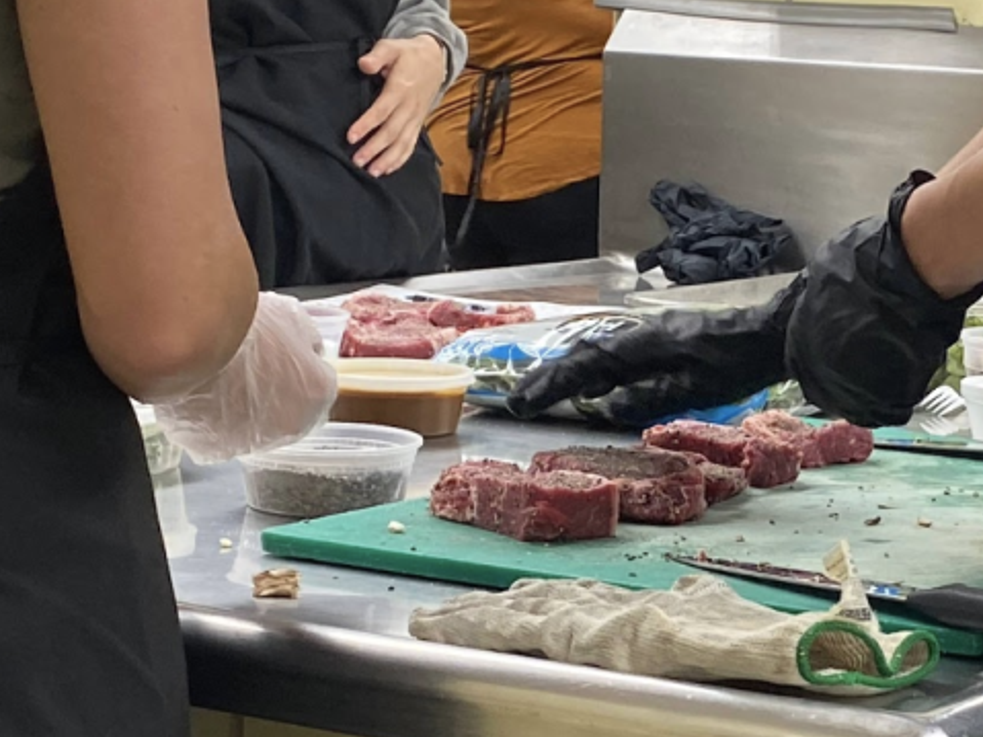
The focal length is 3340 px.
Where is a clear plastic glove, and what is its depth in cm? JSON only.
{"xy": [257, 391], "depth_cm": 177.9}
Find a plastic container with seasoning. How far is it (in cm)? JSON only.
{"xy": [331, 471], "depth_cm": 199.7}
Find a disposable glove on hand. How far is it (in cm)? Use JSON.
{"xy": [667, 364], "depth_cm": 205.2}
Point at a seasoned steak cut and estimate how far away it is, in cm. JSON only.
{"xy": [528, 501], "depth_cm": 190.1}
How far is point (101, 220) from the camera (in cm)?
151.8
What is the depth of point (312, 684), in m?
1.69
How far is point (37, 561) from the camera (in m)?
1.55
